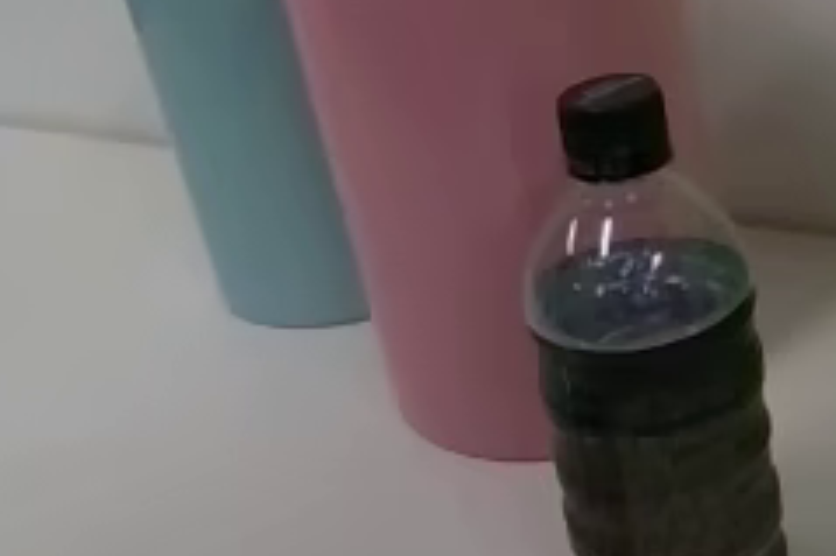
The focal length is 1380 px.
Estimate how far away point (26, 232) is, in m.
0.879
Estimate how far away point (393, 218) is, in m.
0.515
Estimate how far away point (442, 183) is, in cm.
49.6
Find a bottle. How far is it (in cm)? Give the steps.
Position in the image: (669, 410)
Opposite edges: (539, 387), (761, 355)
Size in the image = sqrt((761 - 539)^2 + (387 - 355)^2) = 224 px
Actual size ≈ 6.6 cm
Distance = focal length * actual size / size in the image = 1380 * 6.6 / 224 = 40.7 cm
